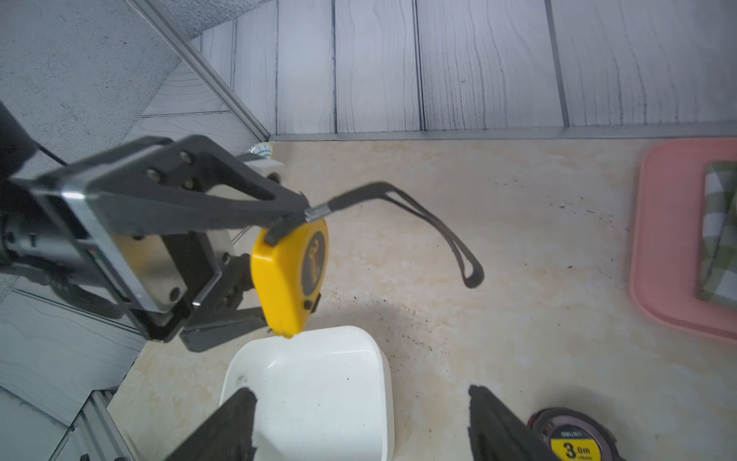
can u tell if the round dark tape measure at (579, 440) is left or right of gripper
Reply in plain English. Should be right.
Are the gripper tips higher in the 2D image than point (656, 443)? Yes.
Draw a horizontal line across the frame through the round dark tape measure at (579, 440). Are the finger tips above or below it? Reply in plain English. In the frame, the finger tips are above the round dark tape measure at (579, 440).
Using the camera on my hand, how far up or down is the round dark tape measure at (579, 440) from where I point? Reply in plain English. Estimate: 0.150 m down.
